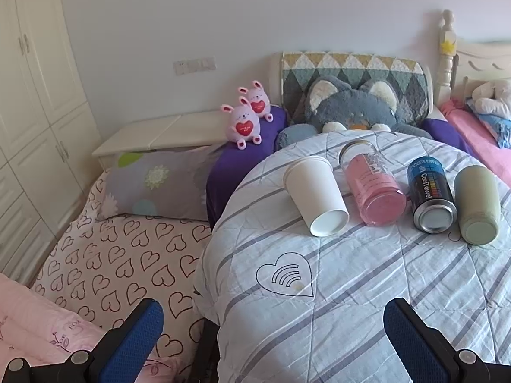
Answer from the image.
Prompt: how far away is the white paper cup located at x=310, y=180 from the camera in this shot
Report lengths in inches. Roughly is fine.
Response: 13 in

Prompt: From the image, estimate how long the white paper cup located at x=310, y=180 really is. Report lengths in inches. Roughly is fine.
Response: 4 in

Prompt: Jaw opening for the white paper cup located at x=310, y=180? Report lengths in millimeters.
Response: 58 mm

